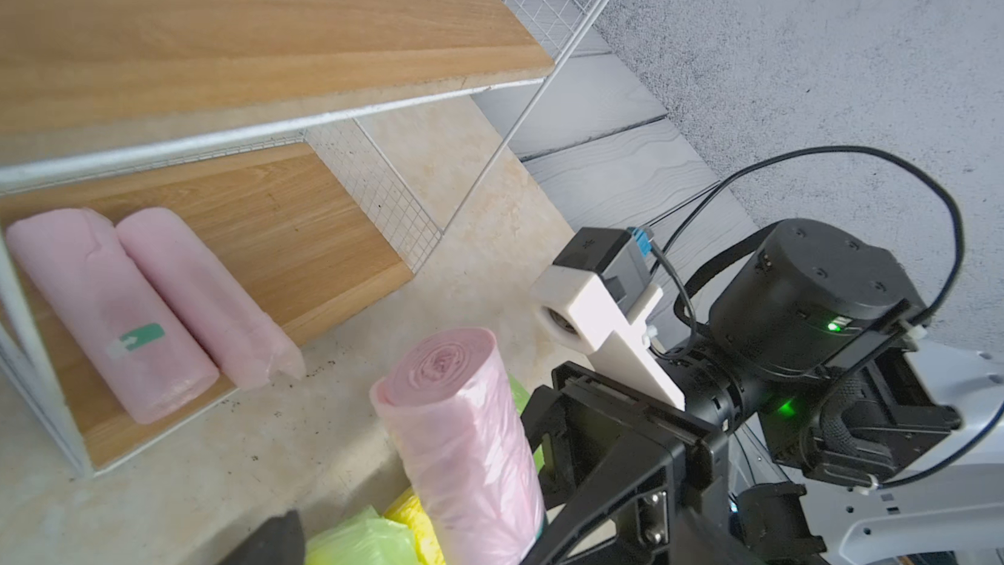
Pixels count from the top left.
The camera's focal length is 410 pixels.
Image question: is the yellow roll at (407, 512) up or down from the pink roll at (152, 363)? Answer: Down.
Getting the yellow roll at (407, 512) to the pink roll at (152, 363) means moving it which way on screen, right or left? Answer: Left.
